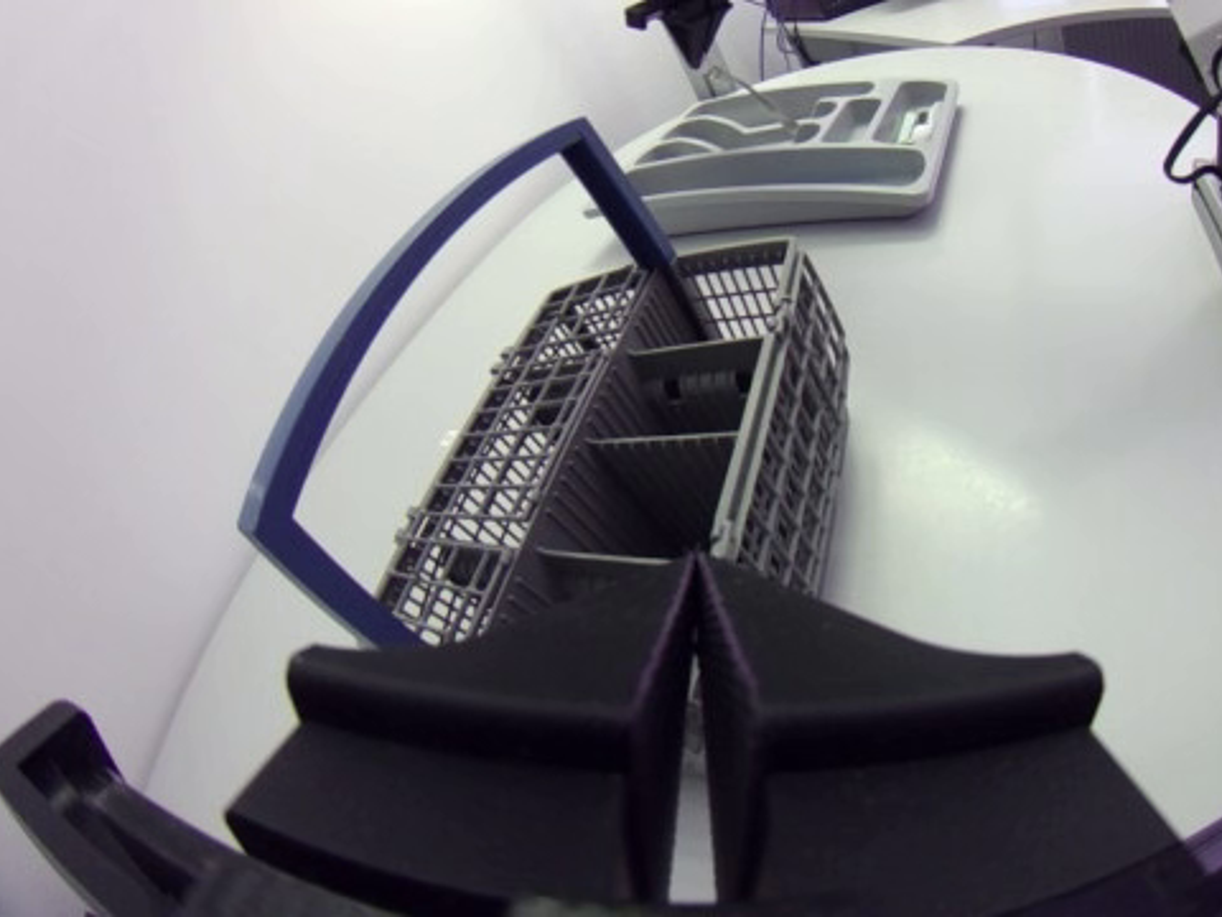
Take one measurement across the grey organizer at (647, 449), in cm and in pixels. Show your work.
Actual size ≈ 17.7 cm
Edge pixels: (443, 463), (845, 409)
Apparent size = √((845 − 443)² + (463 − 409)²) = 406 px
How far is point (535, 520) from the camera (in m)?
0.194
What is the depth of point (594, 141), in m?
0.234
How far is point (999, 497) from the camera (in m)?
0.252
